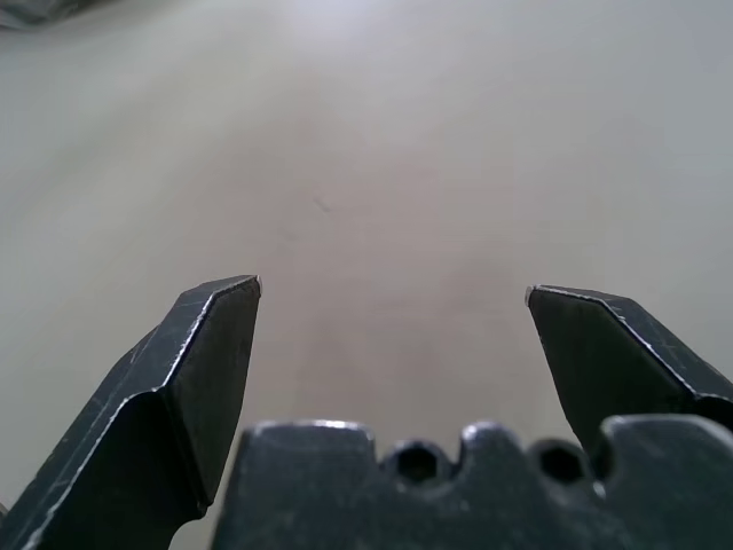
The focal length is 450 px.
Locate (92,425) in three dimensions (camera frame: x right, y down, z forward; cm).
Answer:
(-3.3, 1.8, 5.4)

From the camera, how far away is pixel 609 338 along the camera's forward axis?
2.87 inches

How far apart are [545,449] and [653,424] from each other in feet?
0.042

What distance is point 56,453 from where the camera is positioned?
0.053m

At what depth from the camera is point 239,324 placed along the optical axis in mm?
88

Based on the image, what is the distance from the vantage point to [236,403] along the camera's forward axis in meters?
0.082

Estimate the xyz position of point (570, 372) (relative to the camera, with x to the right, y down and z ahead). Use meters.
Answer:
(0.040, 0.019, 0.085)

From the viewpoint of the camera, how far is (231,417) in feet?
0.260

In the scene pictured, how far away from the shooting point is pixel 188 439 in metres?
0.062

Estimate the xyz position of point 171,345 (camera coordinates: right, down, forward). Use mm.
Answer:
(-27, 10, 64)

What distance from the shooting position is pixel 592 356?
78 mm

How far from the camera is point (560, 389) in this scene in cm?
9.0

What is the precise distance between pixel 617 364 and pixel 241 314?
0.067 m

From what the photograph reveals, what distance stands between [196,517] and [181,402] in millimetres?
22

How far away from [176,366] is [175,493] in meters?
0.019

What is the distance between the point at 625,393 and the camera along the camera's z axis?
0.227ft

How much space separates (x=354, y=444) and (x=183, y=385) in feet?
0.080
